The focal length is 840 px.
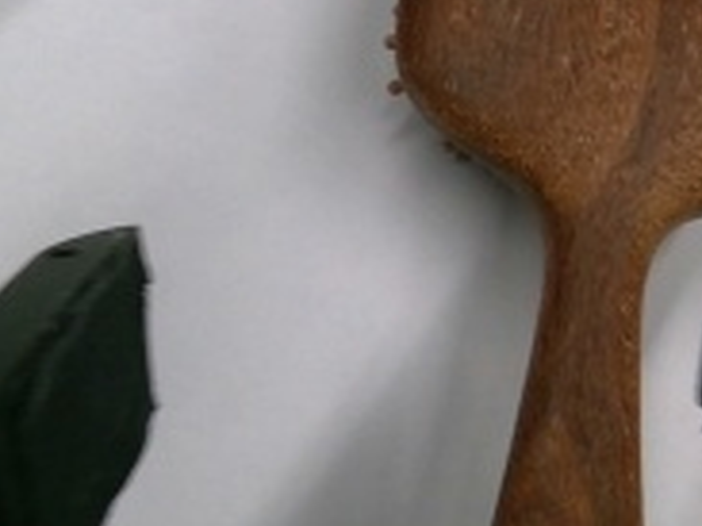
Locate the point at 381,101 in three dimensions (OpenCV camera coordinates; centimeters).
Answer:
(0.7, -3.5, 18.1)

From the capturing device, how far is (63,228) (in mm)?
162

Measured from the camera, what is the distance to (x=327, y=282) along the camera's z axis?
0.163m

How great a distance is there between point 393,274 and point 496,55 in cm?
4.7

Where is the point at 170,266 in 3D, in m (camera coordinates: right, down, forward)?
(-0.035, 0.001, 0.161)

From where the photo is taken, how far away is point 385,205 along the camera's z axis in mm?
171

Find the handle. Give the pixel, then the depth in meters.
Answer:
(573, 458), 0.128 meters

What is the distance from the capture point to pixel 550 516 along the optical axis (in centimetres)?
12.5

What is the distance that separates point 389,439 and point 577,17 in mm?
82

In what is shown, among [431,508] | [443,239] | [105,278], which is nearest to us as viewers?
[105,278]

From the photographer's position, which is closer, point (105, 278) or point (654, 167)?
point (105, 278)

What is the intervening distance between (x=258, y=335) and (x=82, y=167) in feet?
0.162

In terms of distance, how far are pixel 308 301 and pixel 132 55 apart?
0.066 meters

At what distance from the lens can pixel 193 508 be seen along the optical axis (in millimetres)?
145

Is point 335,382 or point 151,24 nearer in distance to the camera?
point 335,382

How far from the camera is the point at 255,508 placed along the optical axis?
0.478 feet

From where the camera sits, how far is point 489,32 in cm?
14.5

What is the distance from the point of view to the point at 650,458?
0.156 m
